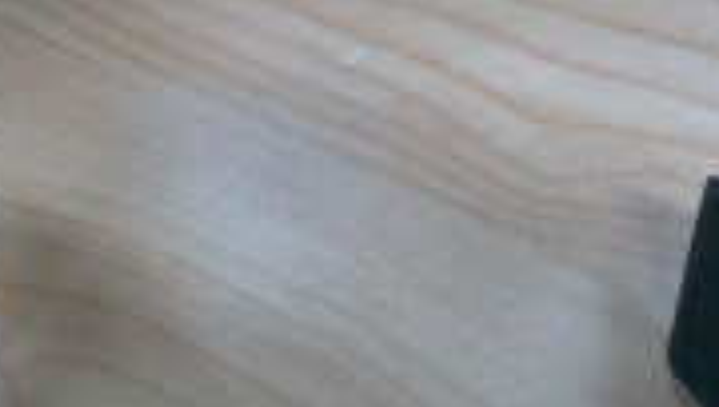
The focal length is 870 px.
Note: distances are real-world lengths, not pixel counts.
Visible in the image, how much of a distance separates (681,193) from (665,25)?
27 mm

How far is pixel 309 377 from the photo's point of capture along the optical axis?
0.361ft

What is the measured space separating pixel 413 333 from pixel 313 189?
0.078ft

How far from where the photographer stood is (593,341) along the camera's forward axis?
0.112 meters

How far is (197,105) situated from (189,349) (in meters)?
0.036

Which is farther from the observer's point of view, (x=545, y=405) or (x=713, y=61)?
(x=713, y=61)

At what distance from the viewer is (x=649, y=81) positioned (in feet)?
0.422

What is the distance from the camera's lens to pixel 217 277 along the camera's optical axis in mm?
115

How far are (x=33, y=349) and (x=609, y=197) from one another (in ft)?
0.259

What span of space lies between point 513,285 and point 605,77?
0.035 m

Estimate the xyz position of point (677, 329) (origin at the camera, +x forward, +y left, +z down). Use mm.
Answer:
(113, -39, 15)

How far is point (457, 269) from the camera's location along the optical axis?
0.116 m

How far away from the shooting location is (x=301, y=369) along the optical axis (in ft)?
0.363

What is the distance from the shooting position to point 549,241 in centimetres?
11.8

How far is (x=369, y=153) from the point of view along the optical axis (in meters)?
0.122

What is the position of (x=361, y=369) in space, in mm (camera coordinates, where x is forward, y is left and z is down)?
(111, 0, 21)

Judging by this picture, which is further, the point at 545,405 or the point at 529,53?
the point at 529,53

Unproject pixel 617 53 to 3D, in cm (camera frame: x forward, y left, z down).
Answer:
(13.1, -3.7, -2.2)

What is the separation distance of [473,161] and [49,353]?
0.206 feet

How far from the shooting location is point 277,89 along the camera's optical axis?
127mm
